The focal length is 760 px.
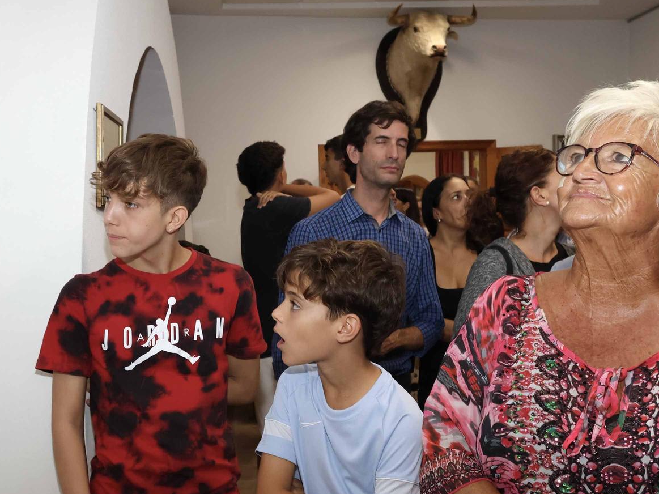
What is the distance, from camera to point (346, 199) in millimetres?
2634

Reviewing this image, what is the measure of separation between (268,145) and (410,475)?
2.38 m

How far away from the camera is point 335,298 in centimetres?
163

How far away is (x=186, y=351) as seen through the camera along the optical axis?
5.55ft

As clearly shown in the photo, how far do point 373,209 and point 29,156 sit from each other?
1158 millimetres

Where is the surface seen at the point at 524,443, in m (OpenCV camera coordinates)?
(0.30, 0.30, 1.19)

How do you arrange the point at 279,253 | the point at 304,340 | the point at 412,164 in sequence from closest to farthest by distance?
the point at 304,340 < the point at 279,253 < the point at 412,164

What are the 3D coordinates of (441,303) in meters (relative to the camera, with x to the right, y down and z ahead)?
(0.46, 0.24, 3.20)

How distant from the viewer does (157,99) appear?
3697 mm

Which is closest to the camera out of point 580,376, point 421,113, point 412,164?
point 580,376

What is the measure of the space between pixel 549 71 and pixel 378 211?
5.25m

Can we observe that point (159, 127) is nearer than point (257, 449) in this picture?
No

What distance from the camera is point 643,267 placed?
1.22 metres

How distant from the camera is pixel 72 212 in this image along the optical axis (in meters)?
2.02

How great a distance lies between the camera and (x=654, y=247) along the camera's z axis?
4.04 ft

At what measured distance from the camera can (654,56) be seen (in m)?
7.01

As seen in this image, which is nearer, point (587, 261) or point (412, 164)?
point (587, 261)

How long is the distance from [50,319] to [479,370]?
0.95 meters

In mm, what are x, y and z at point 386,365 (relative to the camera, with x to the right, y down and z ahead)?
(183, 387, 2497)

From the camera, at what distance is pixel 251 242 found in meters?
3.47

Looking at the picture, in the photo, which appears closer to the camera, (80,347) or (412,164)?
(80,347)

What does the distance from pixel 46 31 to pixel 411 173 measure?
25.5ft

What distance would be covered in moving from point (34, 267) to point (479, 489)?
1320 millimetres
